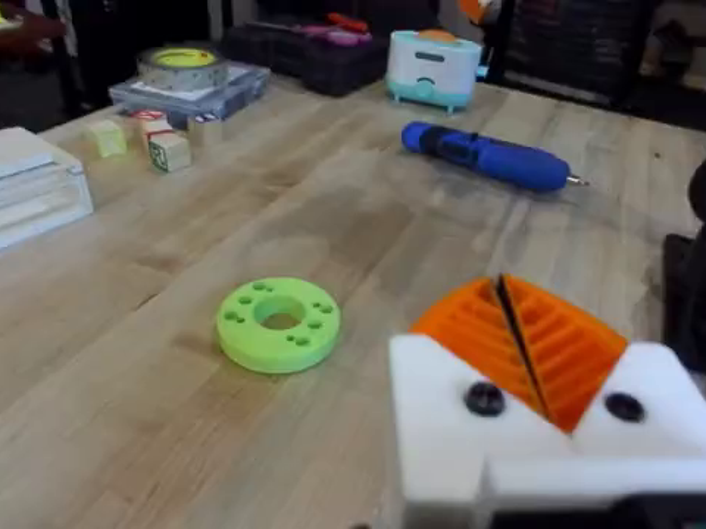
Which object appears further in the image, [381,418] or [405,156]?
[405,156]

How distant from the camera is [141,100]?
68.1cm

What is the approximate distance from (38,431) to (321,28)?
0.72 m

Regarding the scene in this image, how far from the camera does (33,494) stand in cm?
29.1

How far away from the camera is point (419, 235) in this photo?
1.729 ft

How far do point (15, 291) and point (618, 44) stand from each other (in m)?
1.74

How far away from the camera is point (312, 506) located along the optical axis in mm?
295

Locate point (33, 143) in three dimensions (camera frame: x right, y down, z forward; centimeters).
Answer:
(-29.8, -11.3, 50.8)

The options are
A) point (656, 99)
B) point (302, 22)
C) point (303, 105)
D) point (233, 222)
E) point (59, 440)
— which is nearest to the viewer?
point (59, 440)

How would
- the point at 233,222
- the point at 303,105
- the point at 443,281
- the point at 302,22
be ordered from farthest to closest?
the point at 302,22 > the point at 303,105 > the point at 233,222 > the point at 443,281

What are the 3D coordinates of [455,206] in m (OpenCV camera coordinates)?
(0.111, -0.063, 0.579)

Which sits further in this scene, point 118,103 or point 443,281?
point 118,103

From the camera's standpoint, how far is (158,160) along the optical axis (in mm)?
589

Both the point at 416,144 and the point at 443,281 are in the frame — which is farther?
the point at 416,144

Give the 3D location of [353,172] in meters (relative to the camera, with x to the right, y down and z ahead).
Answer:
(0.001, -0.107, 0.625)

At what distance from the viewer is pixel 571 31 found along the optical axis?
1660 mm

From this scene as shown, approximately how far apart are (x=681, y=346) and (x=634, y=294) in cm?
7.9

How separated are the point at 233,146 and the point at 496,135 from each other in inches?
14.27

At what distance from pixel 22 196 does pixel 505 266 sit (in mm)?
440

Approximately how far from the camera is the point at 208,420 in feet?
1.10

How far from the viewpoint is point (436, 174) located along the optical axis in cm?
63.8

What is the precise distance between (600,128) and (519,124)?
0.418 ft

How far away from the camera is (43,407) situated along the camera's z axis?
1.101ft
